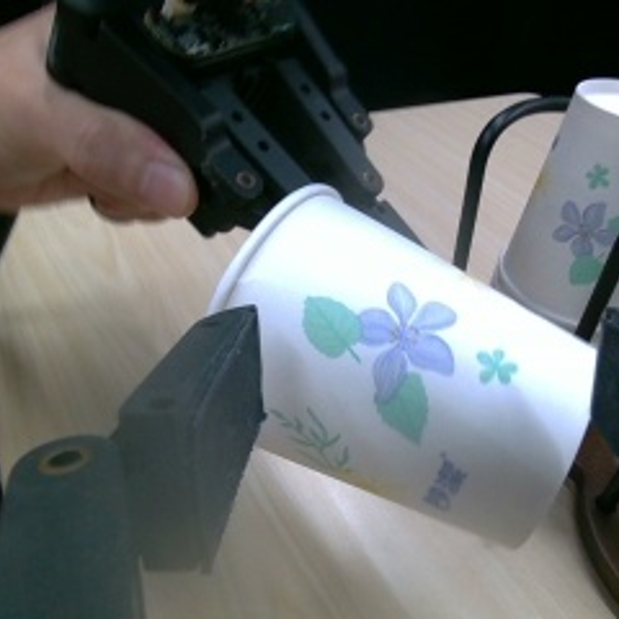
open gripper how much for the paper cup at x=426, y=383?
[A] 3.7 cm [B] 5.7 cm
[B]
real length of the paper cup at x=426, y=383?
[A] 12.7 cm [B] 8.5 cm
[B]
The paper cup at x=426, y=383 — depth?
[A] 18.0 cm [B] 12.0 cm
[B]
